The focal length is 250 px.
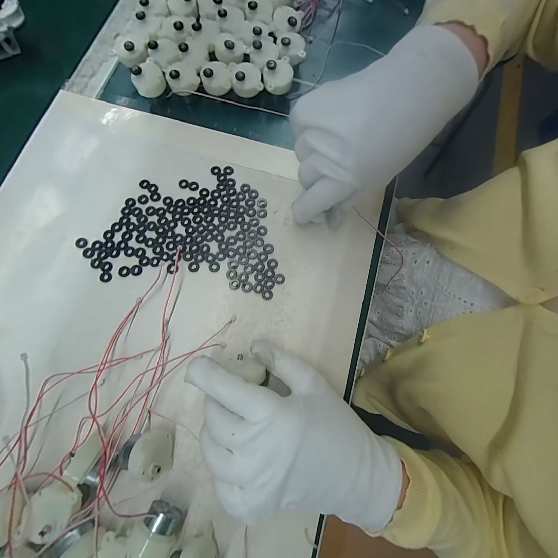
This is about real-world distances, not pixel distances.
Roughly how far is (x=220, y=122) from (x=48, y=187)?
0.634 ft

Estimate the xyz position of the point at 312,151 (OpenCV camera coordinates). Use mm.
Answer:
(26, -98, 194)

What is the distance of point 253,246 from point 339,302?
10.1 centimetres

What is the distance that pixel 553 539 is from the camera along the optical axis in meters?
0.136

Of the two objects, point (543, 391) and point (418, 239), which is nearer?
point (543, 391)

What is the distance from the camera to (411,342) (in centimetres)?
25.1

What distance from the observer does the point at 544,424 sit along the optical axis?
145mm

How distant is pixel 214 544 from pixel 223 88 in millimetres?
413

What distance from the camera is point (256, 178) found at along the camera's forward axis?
0.272 m

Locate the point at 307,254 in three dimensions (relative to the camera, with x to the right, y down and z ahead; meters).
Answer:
(0.028, -0.025, 0.253)

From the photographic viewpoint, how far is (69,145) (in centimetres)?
27.2

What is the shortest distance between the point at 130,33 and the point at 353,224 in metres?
0.322

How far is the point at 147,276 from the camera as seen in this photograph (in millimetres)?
243

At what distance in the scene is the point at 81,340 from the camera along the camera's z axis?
0.733ft

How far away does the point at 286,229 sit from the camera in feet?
0.851

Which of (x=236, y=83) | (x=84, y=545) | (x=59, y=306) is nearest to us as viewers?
(x=84, y=545)

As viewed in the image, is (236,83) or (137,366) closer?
(137,366)

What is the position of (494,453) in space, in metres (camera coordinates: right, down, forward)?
(0.140, 0.113, 0.164)

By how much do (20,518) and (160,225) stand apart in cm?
24.2

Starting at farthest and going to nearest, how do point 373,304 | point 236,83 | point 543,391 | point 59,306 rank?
1. point 373,304
2. point 236,83
3. point 59,306
4. point 543,391

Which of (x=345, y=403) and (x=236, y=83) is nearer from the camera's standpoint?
(x=345, y=403)

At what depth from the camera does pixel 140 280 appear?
0.242m

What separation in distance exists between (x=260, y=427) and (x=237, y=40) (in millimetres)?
384
